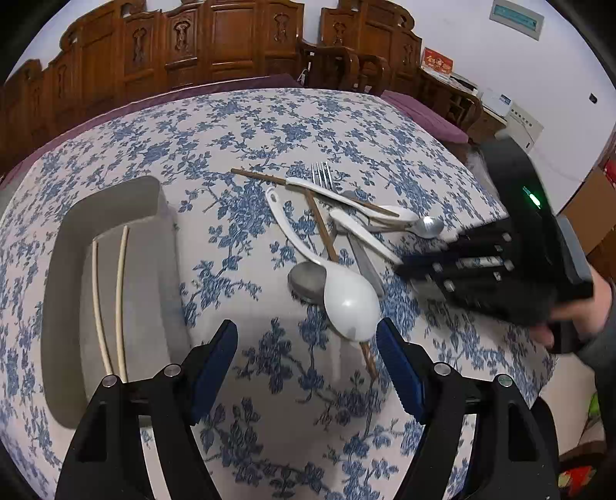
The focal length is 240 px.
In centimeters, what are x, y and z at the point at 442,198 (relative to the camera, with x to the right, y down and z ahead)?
(20.8, -9.8, 31.5)

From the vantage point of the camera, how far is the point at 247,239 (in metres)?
0.220

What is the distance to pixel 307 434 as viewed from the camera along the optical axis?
0.445 ft

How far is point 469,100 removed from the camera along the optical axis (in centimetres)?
81.8

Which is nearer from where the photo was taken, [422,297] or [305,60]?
[422,297]

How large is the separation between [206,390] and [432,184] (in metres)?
0.393

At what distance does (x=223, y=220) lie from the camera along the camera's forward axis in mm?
227

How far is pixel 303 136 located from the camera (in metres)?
0.345

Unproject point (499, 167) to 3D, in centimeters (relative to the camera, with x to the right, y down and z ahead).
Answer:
(9.6, -4.8, 8.2)

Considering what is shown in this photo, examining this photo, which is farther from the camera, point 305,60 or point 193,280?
point 305,60

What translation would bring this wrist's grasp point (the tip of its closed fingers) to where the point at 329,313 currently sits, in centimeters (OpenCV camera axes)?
(1.6, 0.3, 4.0)

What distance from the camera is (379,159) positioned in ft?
1.120

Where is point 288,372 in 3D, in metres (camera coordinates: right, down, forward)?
(-0.014, 0.081, 0.160)

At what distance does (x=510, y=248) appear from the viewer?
0.428 ft

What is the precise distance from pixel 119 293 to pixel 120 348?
0.052 m

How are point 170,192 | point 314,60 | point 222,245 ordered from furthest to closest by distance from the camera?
point 314,60
point 170,192
point 222,245

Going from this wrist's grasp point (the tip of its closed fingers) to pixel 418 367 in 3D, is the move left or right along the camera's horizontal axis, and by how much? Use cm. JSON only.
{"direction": "right", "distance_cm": 4.3}

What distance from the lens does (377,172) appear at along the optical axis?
1.040 ft

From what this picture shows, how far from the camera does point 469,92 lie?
1055 mm

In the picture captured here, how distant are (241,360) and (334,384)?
0.071 metres

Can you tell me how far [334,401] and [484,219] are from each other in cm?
36.9

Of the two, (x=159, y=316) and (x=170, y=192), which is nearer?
(x=159, y=316)

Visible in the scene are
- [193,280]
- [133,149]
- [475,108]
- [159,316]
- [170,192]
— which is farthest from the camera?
[475,108]

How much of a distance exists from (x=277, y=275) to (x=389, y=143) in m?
0.350

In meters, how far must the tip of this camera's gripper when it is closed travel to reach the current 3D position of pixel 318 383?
0.062

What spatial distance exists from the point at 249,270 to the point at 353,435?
0.160 meters

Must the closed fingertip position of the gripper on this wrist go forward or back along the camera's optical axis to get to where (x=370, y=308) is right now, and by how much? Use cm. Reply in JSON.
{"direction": "forward", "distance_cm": 4.1}
